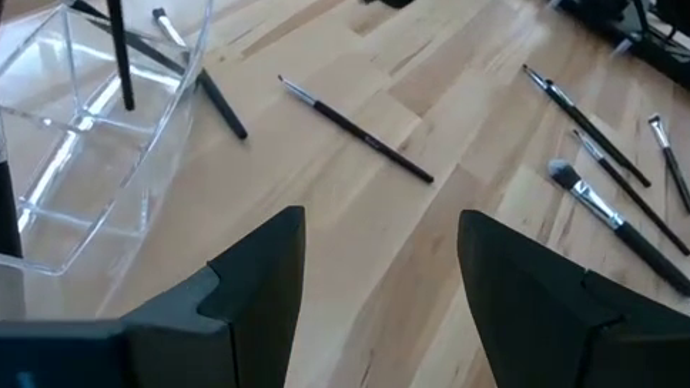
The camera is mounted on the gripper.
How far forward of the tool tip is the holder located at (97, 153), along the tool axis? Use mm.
That'd be 154 millimeters.
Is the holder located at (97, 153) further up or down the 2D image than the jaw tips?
In the 2D image, the holder located at (97, 153) appears further up.
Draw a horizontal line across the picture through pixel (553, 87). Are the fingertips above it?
No.
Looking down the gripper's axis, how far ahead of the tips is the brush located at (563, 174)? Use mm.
Close to 265 millimeters.
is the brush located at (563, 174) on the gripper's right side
Yes.
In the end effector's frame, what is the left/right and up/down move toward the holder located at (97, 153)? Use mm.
Shift 157 millimeters to the left and 36 millimeters down.
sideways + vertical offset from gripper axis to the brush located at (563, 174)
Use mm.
To center the brush located at (563, 174) on the tool axis, the gripper moves 171 millimeters to the right and 96 millimeters down.
